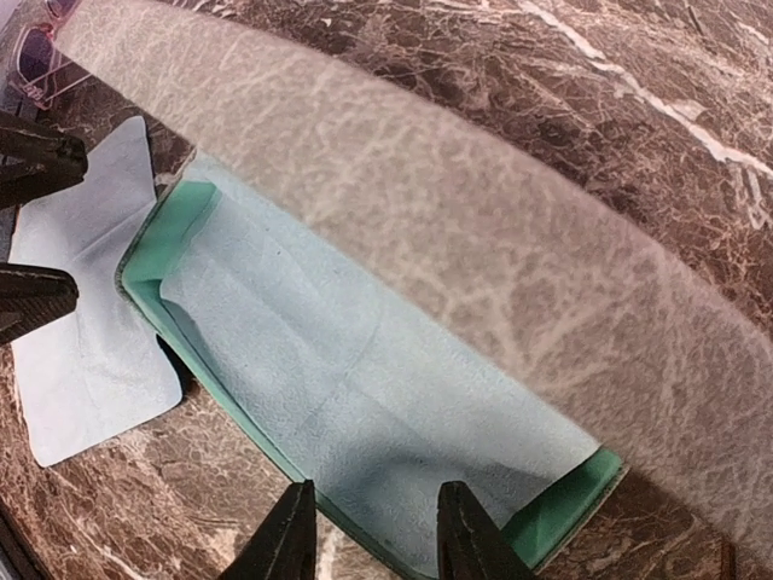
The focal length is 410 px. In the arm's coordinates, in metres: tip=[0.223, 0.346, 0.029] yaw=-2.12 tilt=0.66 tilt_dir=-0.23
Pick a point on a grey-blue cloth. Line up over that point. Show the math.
Grey-blue cloth: pixel (384, 410)
Going straight down, the gripper lands at: (386, 489)
Error right in the image ~ -0.001 m
Error up in the image ~ 0.022 m
Image right, in the arm's axes = (cos(yaw), sin(yaw)) = (cos(-2.12), sin(-2.12)) = (-0.522, -0.853)
Image up, in the arm's axes = (-sin(yaw), cos(yaw)) = (0.853, -0.522)
Move = error right * image right + error up * image up = -0.001 * (-0.522, -0.853) + 0.022 * (0.853, -0.522) = (0.019, -0.011) m
Goal = tip + move = (0.223, 0.346) + (0.019, -0.011) = (0.242, 0.335) m
Distance to move = sqrt(0.019**2 + (-0.011)**2) = 0.022 m
Lined up before moving (within 0.02 m)? 0.022 >= 0.02, so no
